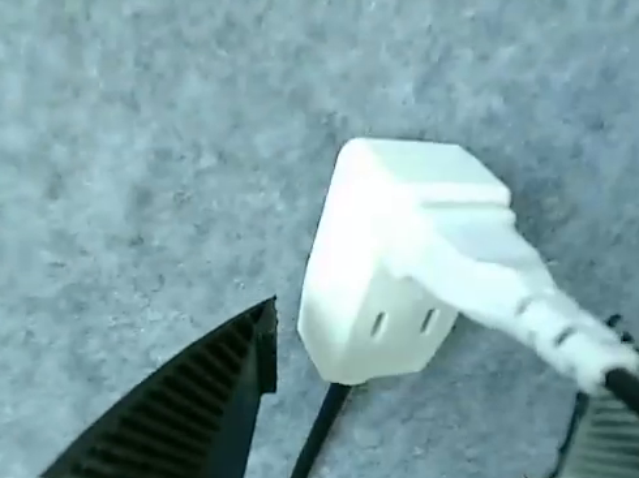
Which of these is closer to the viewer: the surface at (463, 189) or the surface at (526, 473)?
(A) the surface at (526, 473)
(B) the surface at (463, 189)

(B) the surface at (463, 189)

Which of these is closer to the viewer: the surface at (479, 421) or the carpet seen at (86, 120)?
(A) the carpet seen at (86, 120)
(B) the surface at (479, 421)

(A) the carpet seen at (86, 120)

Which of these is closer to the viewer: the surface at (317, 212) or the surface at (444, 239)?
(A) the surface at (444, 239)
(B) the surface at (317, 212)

(A) the surface at (444, 239)

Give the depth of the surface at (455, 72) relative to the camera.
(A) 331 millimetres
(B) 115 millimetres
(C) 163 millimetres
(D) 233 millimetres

(B) 115 millimetres

